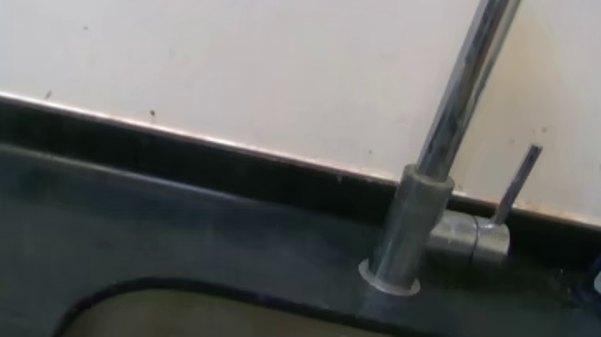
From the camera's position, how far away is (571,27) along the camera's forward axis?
484 millimetres

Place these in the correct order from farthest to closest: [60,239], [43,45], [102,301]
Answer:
[43,45]
[60,239]
[102,301]

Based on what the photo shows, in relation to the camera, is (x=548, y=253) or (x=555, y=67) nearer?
(x=555, y=67)

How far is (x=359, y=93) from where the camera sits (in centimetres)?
49.2

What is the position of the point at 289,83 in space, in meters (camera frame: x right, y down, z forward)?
(-0.011, -0.074, 0.486)

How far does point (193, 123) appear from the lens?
49.7 centimetres

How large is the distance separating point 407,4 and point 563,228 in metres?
0.256

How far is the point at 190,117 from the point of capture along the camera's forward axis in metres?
0.494

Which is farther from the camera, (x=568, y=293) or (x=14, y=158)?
(x=568, y=293)

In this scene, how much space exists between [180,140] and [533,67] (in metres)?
0.310

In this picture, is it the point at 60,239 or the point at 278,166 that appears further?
the point at 278,166

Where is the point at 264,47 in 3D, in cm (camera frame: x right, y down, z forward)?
(-3.2, -10.4, 47.3)

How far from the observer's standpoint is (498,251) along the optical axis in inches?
16.90

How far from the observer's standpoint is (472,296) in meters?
0.463

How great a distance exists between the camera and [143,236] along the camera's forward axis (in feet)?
1.353

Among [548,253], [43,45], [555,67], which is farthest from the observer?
[548,253]

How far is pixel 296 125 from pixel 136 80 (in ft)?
0.492

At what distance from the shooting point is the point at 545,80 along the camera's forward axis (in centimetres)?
50.1

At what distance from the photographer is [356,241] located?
49.2 cm

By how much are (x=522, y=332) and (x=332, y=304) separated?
0.486 feet

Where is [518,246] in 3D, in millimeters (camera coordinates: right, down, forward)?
(202, 74, 544)

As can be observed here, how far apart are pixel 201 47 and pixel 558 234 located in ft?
1.215

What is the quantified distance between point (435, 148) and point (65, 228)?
0.280 metres
